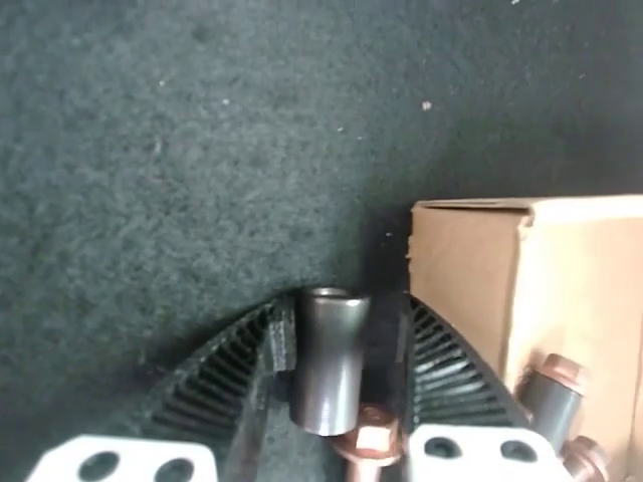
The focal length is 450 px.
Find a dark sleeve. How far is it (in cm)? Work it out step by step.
Pixel: (330, 355)
Opposite edges: (297, 358), (361, 366)
Size in the image = sqrt((361 - 297)^2 + (366 - 358)^2) = 64 px
True size ≈ 1.8 cm
Distance = focal length * true size / size in the image = 450 * 1.8 / 64 = 12.7 cm
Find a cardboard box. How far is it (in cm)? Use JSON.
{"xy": [562, 271], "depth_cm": 18.7}
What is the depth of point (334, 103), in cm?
12.9
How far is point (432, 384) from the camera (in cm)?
9.5
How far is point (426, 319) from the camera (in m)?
0.120
